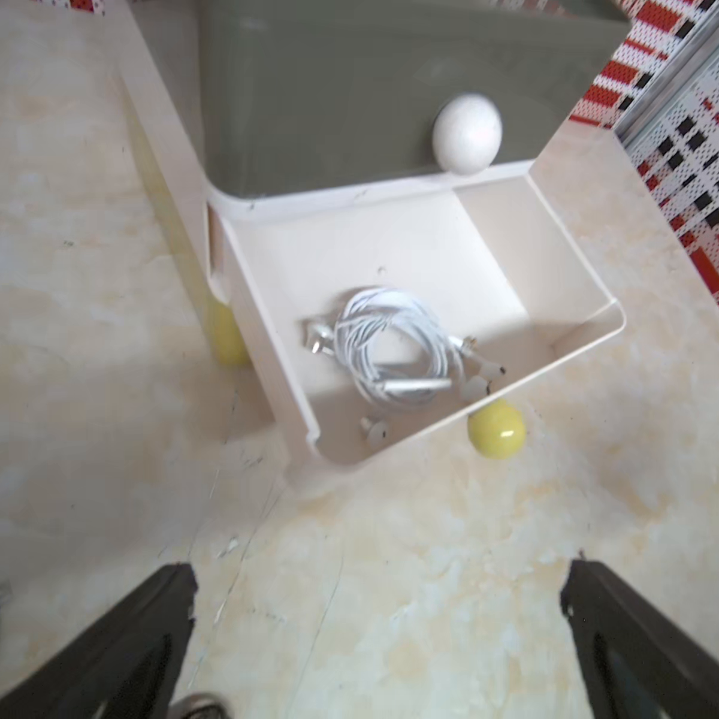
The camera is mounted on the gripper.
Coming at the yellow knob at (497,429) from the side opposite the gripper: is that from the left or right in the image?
Right.
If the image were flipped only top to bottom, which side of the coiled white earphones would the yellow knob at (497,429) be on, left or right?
Right.
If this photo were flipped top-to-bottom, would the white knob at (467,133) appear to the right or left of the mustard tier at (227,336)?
Right.
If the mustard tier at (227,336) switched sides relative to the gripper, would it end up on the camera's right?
Yes.
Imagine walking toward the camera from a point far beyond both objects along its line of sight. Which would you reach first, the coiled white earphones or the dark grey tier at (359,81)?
The coiled white earphones.
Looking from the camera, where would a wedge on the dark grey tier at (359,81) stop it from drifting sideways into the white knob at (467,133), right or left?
Right.
